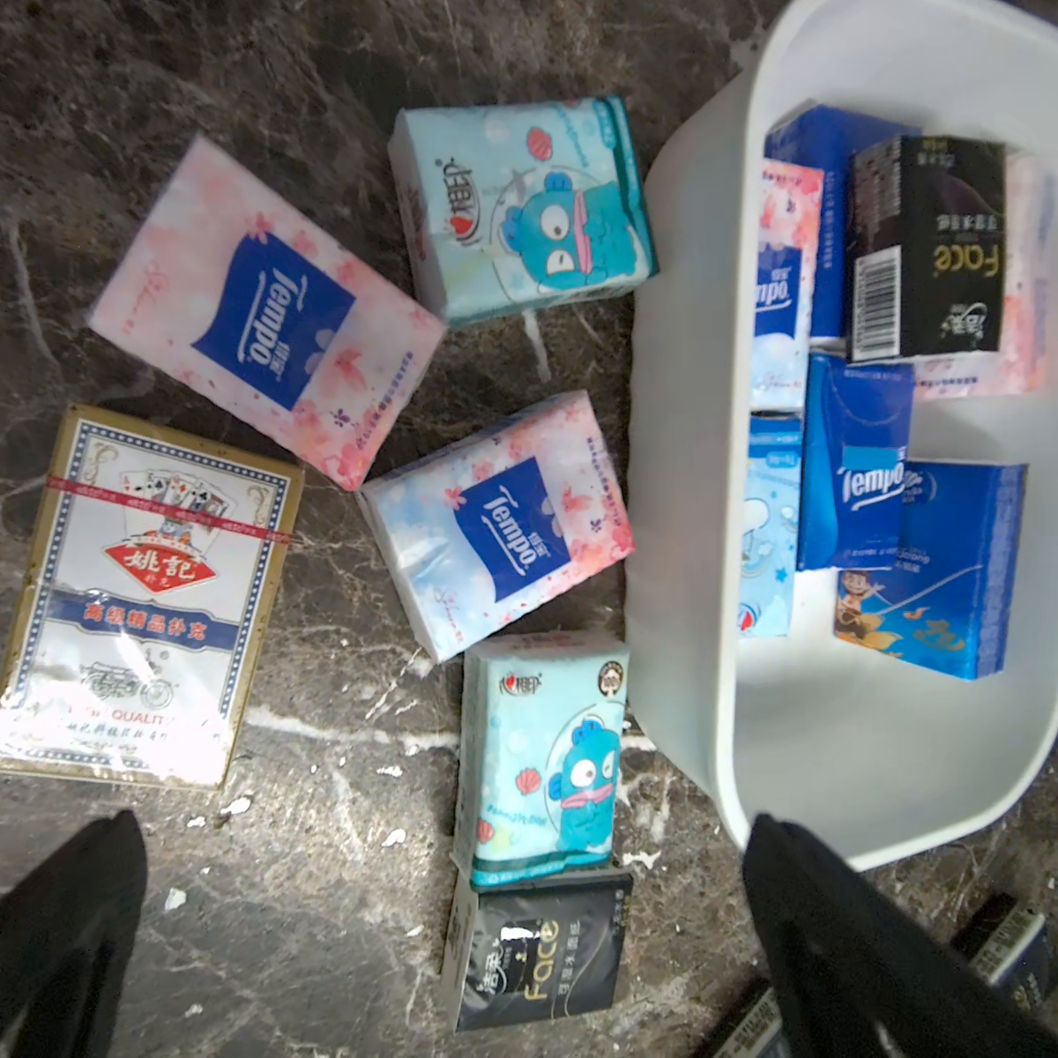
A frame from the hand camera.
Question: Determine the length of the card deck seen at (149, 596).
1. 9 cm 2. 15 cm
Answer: 1

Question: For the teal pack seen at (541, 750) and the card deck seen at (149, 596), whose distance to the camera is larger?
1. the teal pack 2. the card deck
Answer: 1

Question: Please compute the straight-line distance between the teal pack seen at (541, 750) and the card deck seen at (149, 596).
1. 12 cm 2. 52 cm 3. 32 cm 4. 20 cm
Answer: 1

